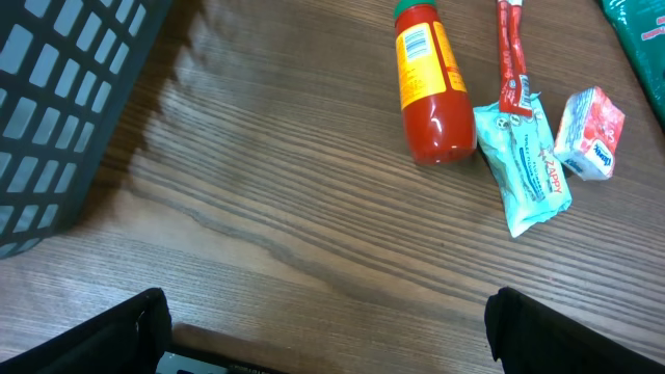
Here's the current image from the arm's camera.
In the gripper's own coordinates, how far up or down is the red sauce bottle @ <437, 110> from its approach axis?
0.2in up.
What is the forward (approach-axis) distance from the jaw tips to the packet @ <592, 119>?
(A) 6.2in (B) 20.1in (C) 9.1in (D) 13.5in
(C)
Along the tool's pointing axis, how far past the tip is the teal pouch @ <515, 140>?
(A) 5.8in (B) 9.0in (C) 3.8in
(B)
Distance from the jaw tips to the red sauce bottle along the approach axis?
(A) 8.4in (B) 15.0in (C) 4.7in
(A)
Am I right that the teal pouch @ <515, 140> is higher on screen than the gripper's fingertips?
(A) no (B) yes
(B)
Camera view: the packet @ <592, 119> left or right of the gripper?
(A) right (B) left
(A)
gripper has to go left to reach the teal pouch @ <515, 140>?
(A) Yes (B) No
(B)
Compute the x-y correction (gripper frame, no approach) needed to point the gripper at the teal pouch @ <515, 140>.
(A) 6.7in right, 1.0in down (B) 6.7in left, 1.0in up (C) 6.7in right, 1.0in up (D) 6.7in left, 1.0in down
(A)
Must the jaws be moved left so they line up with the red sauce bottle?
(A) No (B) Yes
(A)
